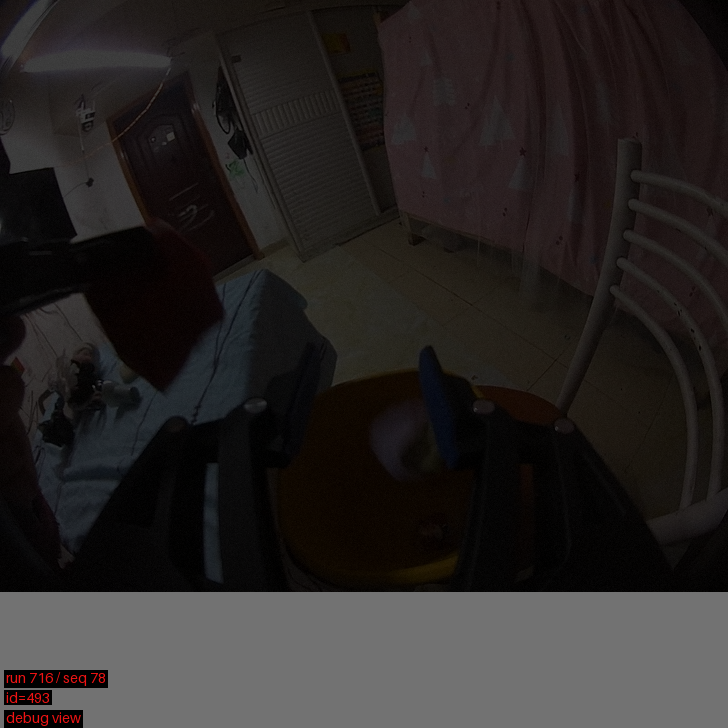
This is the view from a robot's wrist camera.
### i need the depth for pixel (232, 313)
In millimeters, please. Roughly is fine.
282 mm

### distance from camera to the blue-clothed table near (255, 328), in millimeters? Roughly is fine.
255 mm

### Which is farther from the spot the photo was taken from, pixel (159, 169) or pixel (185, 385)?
pixel (159, 169)

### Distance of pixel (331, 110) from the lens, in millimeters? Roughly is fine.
1799 mm

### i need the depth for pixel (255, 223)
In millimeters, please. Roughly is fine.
2466 mm

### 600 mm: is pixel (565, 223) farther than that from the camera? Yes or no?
yes

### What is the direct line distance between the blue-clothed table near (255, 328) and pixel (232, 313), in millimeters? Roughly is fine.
48 mm

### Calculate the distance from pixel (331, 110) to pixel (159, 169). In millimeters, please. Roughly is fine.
1672 mm

